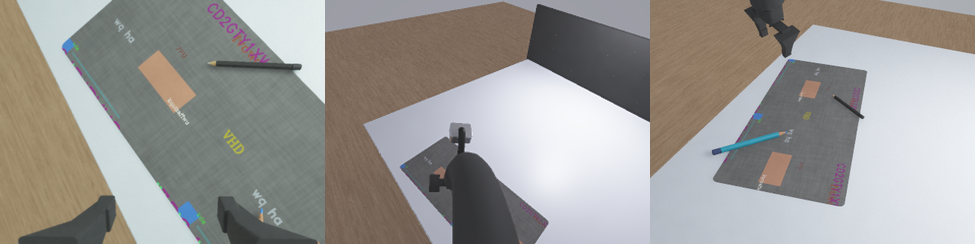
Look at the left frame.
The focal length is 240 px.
| range to the pencil seen at (257,64) | 10.8 inches |
| depth of the point at (211,2) | 11.8 inches |
| the point at (155,26) z distance from camera | 12.3 inches |
